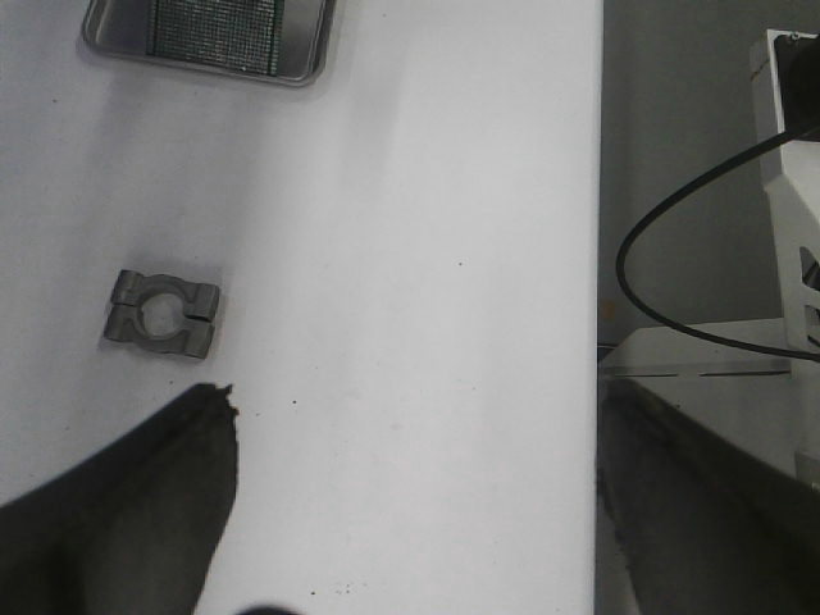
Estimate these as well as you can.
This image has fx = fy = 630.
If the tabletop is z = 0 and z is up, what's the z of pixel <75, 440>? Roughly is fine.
It's 0 mm up.

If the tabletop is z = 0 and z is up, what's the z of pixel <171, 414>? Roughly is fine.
It's 240 mm up.

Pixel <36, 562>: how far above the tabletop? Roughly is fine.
Its height is 271 mm.

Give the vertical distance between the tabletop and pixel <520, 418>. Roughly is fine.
Its height is 0 mm.

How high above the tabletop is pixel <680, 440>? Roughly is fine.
Its height is 252 mm.

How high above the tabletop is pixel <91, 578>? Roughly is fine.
Its height is 261 mm.

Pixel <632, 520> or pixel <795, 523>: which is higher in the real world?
It's pixel <795, 523>.

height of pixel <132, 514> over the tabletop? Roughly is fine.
Its height is 254 mm.

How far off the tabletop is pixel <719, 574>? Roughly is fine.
Its height is 259 mm.

